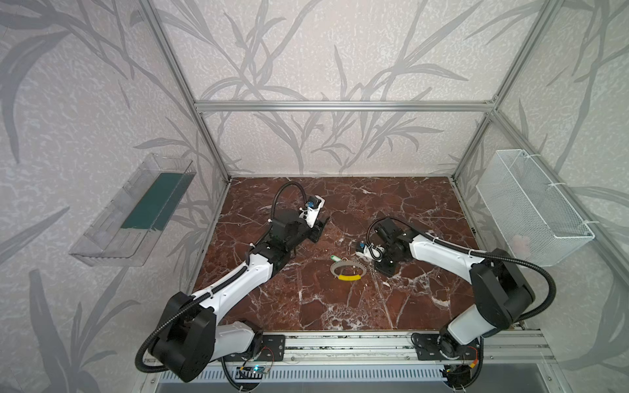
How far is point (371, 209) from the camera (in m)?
1.109
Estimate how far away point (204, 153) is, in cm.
108.6
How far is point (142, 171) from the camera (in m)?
0.726
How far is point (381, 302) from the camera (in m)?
0.849
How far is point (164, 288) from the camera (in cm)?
82.8
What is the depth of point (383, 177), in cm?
124.3
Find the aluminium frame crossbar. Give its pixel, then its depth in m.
(201, 106), 0.951 m
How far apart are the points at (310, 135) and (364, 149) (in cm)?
26.5
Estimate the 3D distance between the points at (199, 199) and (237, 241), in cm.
25.6
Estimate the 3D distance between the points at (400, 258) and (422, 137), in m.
0.633
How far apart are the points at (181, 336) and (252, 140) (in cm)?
85.7
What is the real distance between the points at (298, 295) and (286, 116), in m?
0.715
